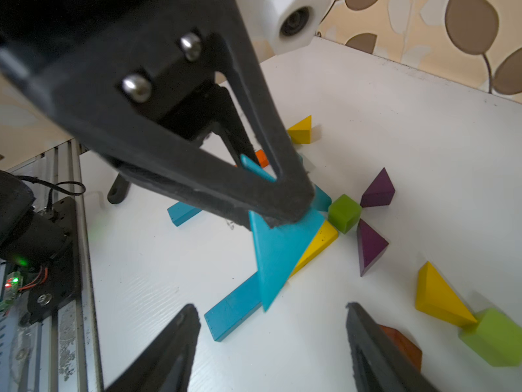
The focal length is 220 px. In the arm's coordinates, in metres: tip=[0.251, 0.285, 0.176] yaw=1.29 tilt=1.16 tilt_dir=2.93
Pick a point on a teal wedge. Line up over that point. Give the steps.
Teal wedge: pixel (282, 251)
Going straight down, the gripper lands at: (269, 317)
Offset right in the picture ≈ 0.008 m
Offset up in the picture ≈ 0.018 m
Picture right, in the arm's axes = (cos(yaw), sin(yaw)) = (cos(1.29), sin(1.29)) = (0.277, 0.961)
Picture up, in the arm's axes = (-sin(yaw), cos(yaw)) = (-0.961, 0.277)
Move = offset right * picture right + offset up * picture up = 0.008 * (0.277, 0.961) + 0.018 * (-0.961, 0.277) = (-0.015, 0.013) m
Target = tip + move = (0.251, 0.285) + (-0.015, 0.013) = (0.236, 0.298) m
Length of the move = sqrt((-0.015)^2 + 0.013^2) = 0.01985 m
Lined up before moving (within 0.02 m)? 0.01985 < 0.02, so yes
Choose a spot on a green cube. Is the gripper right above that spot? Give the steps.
Green cube: pixel (344, 213)
Going straight down, the gripper lands at: (269, 317)
Offset right in the picture ≈ 0.073 m
Offset up in the picture ≈ 0.136 m
Picture right, in the arm's axes = (cos(yaw), sin(yaw)) = (cos(1.29), sin(1.29)) = (0.277, 0.961)
Picture up, in the arm's axes = (-sin(yaw), cos(yaw)) = (-0.961, 0.277)
Move = offset right * picture right + offset up * picture up = 0.073 * (0.277, 0.961) + 0.136 * (-0.961, 0.277) = (-0.110, 0.108) m
Target = tip + move = (0.251, 0.285) + (-0.110, 0.108) = (0.141, 0.393) m
Length of the move = sqrt((-0.110)^2 + 0.108^2) = 0.154 m
Lined up (within 0.02 m)? 0.154 >= 0.02, so no
